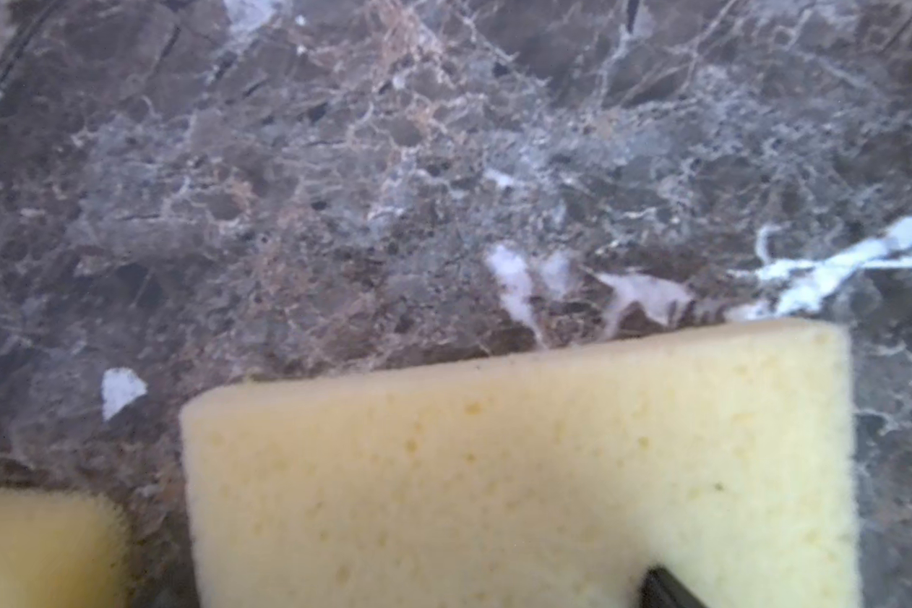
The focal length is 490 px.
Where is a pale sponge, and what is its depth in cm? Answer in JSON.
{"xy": [519, 497], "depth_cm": 8.0}
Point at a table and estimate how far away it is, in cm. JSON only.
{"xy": [415, 144], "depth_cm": 10.0}
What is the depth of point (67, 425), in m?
0.101
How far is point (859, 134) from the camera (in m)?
0.102
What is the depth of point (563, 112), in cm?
10.0
